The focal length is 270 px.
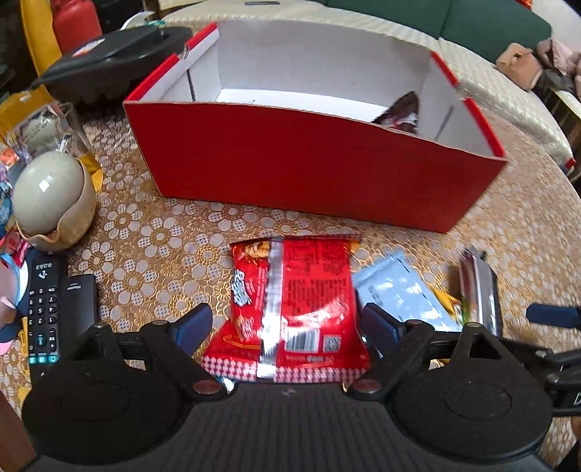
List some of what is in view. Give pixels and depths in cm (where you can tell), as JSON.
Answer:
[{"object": "sofa", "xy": [490, 21]}, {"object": "dark snack packet", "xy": [399, 112], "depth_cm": 18.9}, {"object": "glass", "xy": [71, 121]}, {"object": "round ceramic pot", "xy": [50, 203]}, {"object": "red cardboard box", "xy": [309, 159], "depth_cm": 17.0}, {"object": "red snack bag", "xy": [301, 305], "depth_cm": 15.7}]

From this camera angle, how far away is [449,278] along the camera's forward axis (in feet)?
0.684

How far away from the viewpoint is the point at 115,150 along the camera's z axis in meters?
0.271

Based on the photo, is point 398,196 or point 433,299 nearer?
point 433,299

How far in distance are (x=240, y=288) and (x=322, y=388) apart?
0.370ft

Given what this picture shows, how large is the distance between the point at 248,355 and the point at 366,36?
1.132 feet

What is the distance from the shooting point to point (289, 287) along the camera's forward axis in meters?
0.163

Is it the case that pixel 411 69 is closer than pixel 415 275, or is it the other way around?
pixel 415 275

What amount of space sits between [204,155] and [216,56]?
0.203 metres

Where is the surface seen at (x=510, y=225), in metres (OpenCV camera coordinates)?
(0.270, -0.020, 0.246)

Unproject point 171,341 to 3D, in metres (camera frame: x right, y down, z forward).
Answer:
(-0.039, 0.033, 0.081)

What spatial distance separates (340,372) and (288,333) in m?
0.039

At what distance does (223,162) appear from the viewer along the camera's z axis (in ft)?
0.601

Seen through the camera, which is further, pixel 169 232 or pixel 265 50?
pixel 265 50

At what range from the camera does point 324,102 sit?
320 millimetres

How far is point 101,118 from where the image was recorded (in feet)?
1.013

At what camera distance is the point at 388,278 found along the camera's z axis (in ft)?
0.590

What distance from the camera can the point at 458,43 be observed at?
0.904 meters
